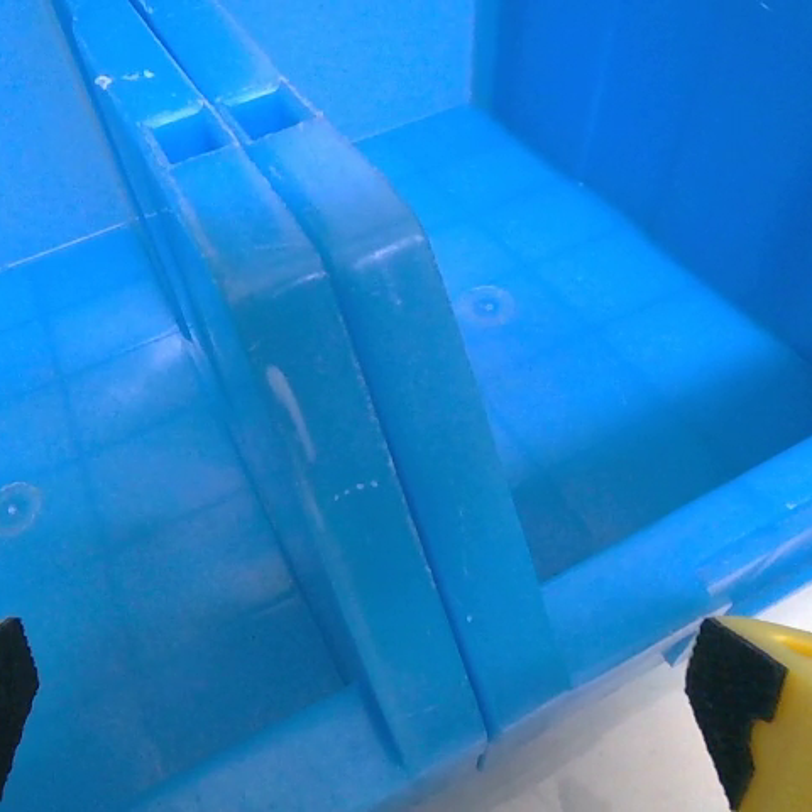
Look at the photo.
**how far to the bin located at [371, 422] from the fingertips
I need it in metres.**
That's about 0.040 metres.

